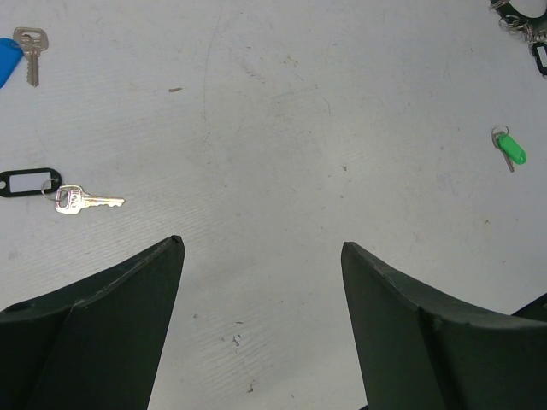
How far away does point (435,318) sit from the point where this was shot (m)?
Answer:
Approximately 0.069 meters
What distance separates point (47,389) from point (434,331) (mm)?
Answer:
Approximately 77 millimeters
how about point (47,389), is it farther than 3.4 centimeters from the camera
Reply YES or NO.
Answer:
YES
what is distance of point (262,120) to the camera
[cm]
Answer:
Approximately 33.6 centimeters
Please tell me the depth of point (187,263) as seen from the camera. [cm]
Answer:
Approximately 29.5 centimeters
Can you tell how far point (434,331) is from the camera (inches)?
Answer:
Approximately 2.5 inches
